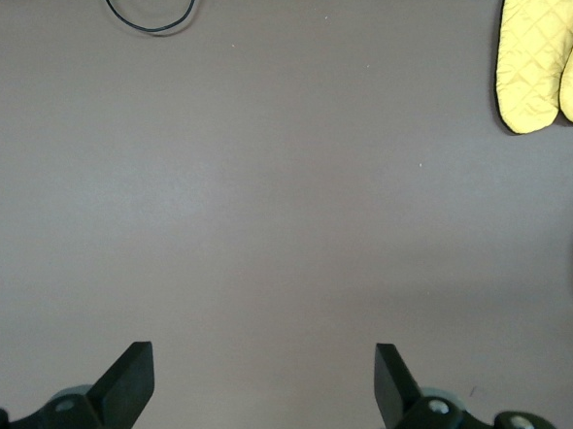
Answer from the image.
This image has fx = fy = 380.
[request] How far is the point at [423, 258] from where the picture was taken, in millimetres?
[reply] 602 millimetres
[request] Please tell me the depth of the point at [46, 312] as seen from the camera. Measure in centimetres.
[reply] 60 centimetres
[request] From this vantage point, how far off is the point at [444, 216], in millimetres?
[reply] 604 millimetres
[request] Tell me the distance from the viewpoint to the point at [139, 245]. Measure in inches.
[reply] 24 inches
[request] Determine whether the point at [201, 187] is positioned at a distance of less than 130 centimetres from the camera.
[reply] Yes
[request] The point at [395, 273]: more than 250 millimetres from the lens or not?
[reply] Yes
